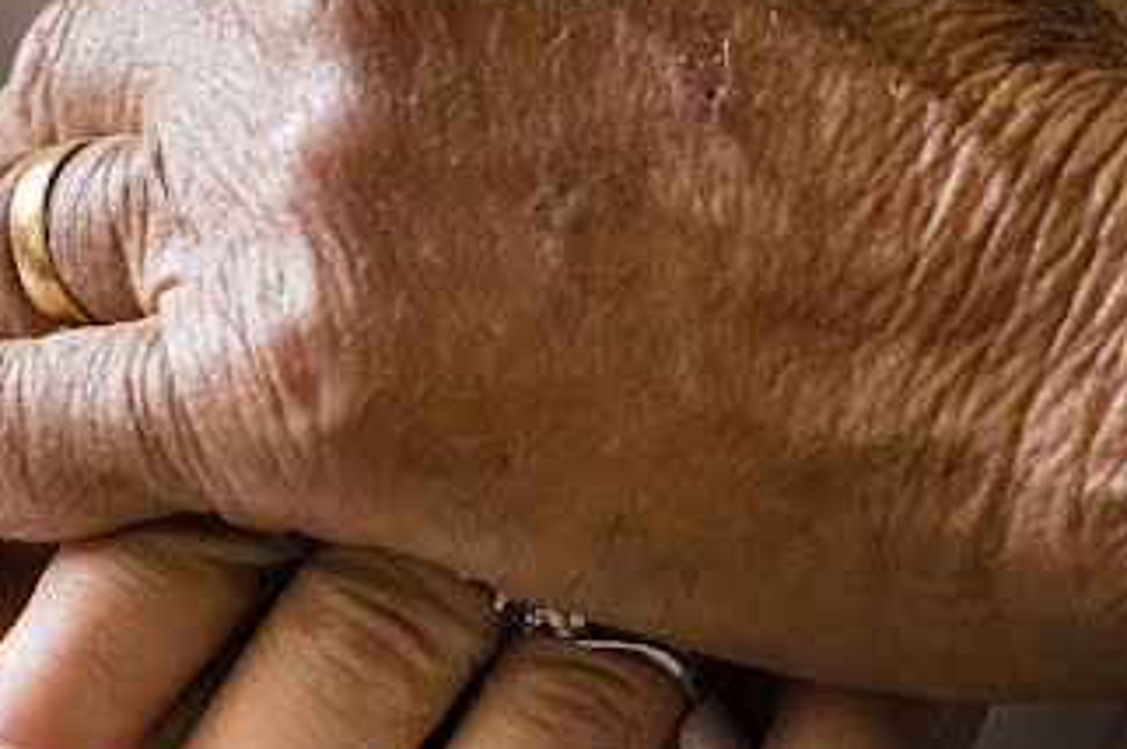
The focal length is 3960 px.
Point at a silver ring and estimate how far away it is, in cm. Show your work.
Pixel: (596, 638)
Endpoints: (481, 586), (701, 680)
Span in the image = sqrt((701 - 481)^2 + (680 - 586)^2) = 239 px
Actual span ≈ 2.2 cm
Depth = focal length * actual span / span in the image = 3960 * 2.2 / 239 = 36.5 cm
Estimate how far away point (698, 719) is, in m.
0.37
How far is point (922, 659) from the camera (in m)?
0.35
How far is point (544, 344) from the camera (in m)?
0.34
